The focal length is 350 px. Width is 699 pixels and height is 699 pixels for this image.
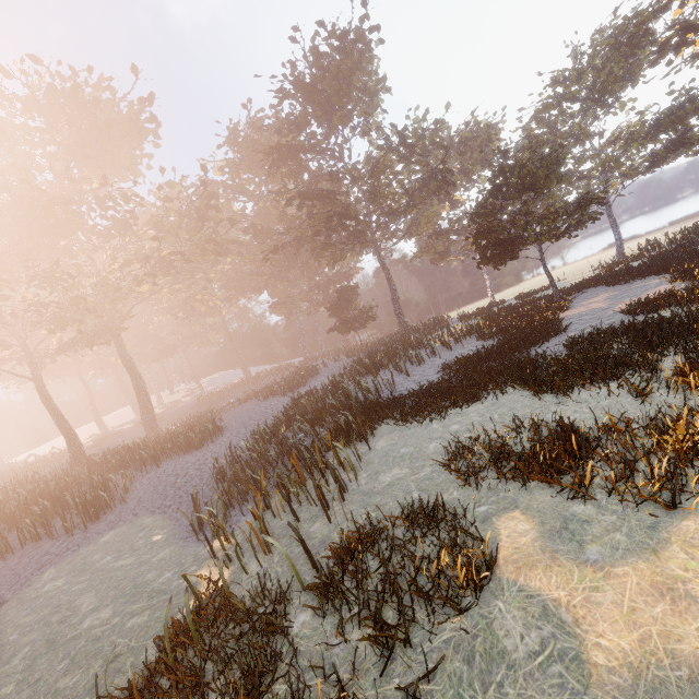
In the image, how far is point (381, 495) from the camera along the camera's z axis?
7.49 metres

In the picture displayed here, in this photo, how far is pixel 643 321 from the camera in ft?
35.1

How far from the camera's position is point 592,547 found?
14.0ft

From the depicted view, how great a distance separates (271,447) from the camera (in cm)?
1717

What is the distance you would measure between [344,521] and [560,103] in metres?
37.2

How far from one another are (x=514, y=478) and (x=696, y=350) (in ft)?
17.8

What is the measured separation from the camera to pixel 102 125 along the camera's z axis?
3191 centimetres

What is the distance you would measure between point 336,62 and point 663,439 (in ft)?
109

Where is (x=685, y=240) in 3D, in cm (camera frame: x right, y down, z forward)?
(2192, -709, 2281)

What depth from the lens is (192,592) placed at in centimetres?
641

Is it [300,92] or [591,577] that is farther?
[300,92]

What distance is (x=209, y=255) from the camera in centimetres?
3834

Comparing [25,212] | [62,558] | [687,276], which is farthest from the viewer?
[25,212]

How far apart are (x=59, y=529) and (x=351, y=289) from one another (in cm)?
3044

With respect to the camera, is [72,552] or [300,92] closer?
[72,552]

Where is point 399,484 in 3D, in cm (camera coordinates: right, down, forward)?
(109, 295, 764)

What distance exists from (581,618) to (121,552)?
13329 mm

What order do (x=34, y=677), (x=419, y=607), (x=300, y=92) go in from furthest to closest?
1. (x=300, y=92)
2. (x=34, y=677)
3. (x=419, y=607)

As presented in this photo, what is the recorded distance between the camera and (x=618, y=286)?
18.3 m

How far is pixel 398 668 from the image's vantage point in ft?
12.4

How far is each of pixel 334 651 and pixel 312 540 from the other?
8.68ft

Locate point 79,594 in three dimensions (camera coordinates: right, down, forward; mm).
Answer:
(-7191, 6522, 9297)

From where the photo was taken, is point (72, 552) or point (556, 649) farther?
point (72, 552)
